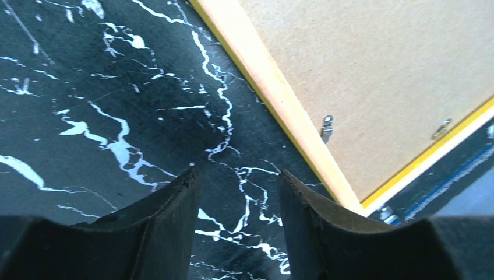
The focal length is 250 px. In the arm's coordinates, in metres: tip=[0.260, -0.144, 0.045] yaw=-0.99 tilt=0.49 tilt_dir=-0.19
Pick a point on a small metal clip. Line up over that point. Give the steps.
Small metal clip: at (326, 133)
Going straight down, the gripper lands at: (223, 147)
Gap right in the picture ~ 0.076 m
Gap up in the picture ~ 0.003 m
Picture right, in the arm's axes = (cos(yaw), sin(yaw)) = (cos(-0.99), sin(-0.99)) = (0.549, -0.836)
Picture up, in the arm's axes = (-sin(yaw), cos(yaw)) = (0.836, 0.549)
Move = gap right * picture right + gap up * picture up = 0.076 * (0.549, -0.836) + 0.003 * (0.836, 0.549) = (0.044, -0.062) m
Goal = tip + move = (0.260, -0.144) + (0.044, -0.062) = (0.304, -0.206) m
Length of the move = sqrt(0.044**2 + (-0.062)**2) = 0.076 m
Lined up already (within 0.02 m)? 0.076 >= 0.02, so no
